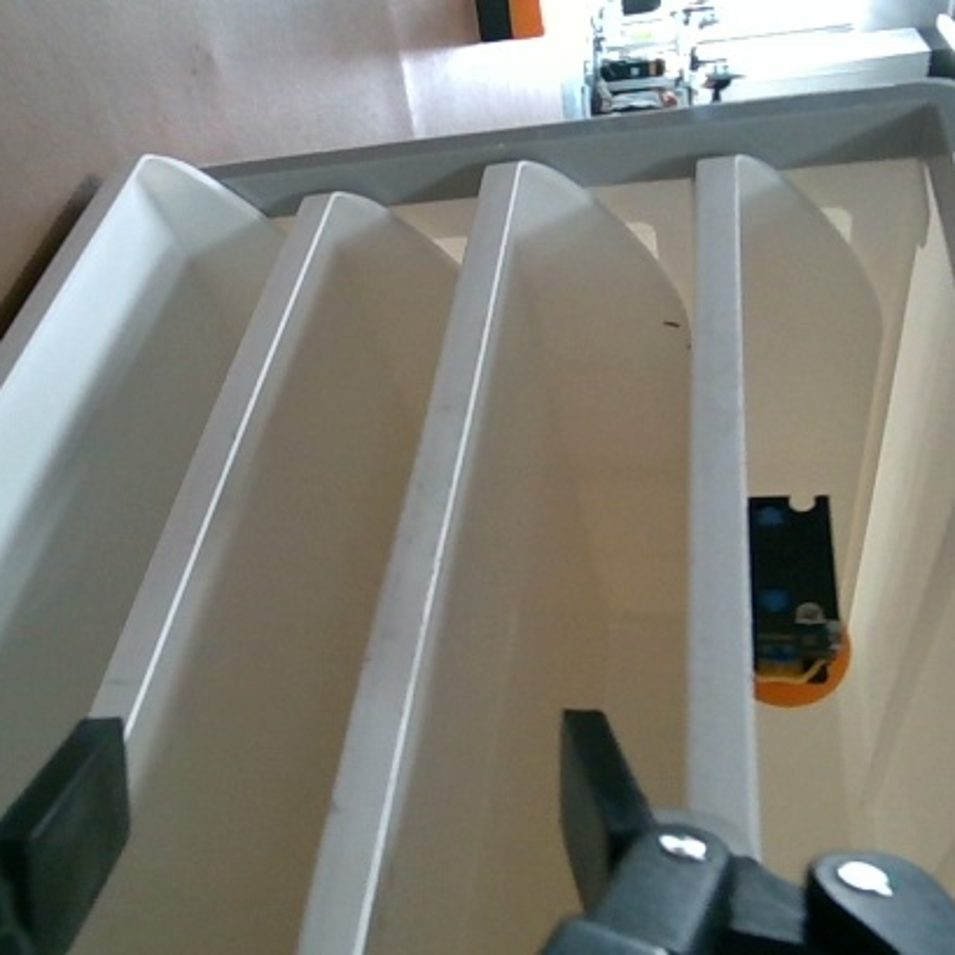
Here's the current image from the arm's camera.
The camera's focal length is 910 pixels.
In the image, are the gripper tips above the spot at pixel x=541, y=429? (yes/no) No.
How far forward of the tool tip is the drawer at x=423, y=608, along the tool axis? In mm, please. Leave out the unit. 26
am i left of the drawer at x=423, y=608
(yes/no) Yes.
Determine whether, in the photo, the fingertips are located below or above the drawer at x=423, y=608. Below.
